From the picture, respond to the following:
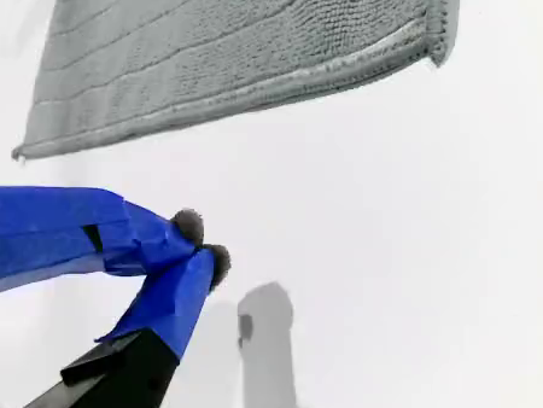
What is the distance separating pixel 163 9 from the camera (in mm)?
238

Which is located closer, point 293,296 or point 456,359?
point 456,359

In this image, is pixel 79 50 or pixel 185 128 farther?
pixel 79 50

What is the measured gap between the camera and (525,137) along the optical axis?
112 mm

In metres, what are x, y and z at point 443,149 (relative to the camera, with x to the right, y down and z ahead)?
(0.038, -0.012, 0.124)

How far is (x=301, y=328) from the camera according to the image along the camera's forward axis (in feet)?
0.458

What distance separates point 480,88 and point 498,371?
59 millimetres

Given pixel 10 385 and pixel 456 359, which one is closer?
pixel 456 359

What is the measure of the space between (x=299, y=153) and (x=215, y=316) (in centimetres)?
5.5

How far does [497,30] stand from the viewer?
12.2cm

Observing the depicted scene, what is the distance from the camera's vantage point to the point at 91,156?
25.3 centimetres

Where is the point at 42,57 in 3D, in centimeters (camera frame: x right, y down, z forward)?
(-14.1, -9.0, 33.2)

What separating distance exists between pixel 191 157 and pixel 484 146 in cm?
10.7

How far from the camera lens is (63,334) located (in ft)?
0.735

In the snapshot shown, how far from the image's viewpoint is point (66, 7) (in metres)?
0.322

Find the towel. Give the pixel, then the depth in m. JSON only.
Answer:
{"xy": [247, 9], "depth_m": 0.193}

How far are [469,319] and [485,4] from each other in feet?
0.231

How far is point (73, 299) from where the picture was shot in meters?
0.226
